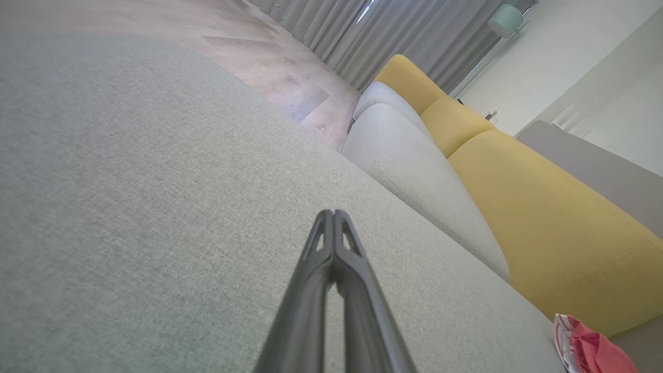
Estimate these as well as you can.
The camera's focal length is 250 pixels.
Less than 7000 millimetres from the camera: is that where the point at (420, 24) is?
Yes.
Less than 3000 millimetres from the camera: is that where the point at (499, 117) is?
Yes.
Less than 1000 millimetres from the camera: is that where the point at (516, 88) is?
No.
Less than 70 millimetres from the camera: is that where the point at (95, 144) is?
No.
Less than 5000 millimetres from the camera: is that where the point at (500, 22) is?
Yes.
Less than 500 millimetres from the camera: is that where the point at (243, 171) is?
Yes.
